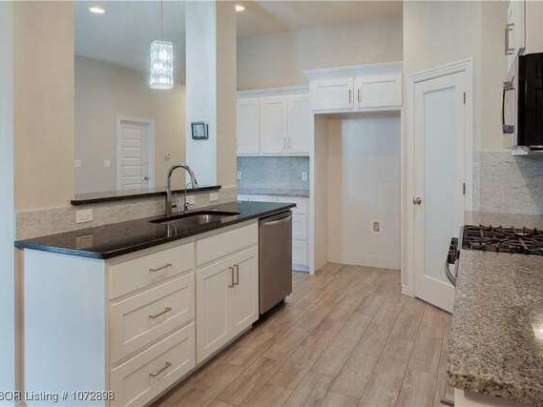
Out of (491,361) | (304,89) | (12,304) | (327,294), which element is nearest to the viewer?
(491,361)

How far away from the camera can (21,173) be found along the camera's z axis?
2014mm

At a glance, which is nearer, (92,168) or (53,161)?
(53,161)

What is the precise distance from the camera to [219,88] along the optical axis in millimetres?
3662

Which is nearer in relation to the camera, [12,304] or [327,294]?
[12,304]

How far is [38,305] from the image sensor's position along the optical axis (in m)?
1.96

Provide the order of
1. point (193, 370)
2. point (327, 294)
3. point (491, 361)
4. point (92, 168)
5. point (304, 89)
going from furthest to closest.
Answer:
point (92, 168) > point (304, 89) > point (327, 294) > point (193, 370) > point (491, 361)

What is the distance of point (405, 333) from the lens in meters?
3.12

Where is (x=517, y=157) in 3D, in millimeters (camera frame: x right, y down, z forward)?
(1808, -337, 3018)

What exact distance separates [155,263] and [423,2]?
331cm

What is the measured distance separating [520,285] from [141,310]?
158cm

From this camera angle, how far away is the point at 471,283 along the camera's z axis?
1.20 meters

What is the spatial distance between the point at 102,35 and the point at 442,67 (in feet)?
14.6

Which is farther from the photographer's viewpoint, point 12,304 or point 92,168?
point 92,168

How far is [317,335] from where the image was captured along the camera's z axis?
10.2 feet

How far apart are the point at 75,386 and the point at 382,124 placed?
4252 mm

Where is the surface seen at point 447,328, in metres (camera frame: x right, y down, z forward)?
(1.36, 0.97, 3.18)

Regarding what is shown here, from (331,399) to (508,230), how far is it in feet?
4.32

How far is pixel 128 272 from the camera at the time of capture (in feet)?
6.17

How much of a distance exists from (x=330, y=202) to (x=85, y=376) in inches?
155

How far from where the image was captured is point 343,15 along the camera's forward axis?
192 inches

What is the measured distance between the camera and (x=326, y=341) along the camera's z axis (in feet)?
9.81

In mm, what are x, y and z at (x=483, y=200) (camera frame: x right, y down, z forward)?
(1635, -22, 3170)
